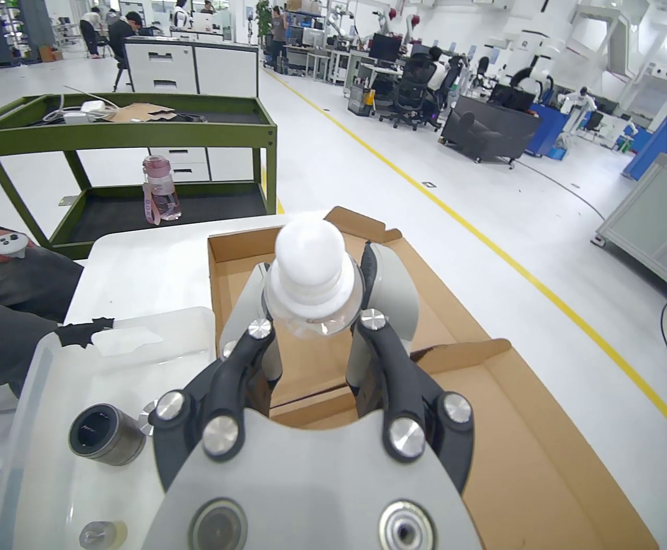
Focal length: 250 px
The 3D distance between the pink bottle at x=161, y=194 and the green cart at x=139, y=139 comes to 0.298 m.
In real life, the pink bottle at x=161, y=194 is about 0.225 m long.
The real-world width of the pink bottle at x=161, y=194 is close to 0.099 m.
